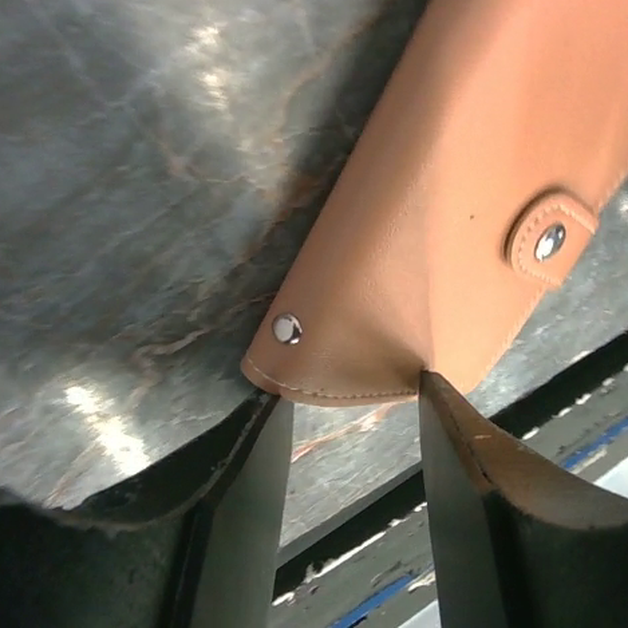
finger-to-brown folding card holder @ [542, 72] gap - 8 cm
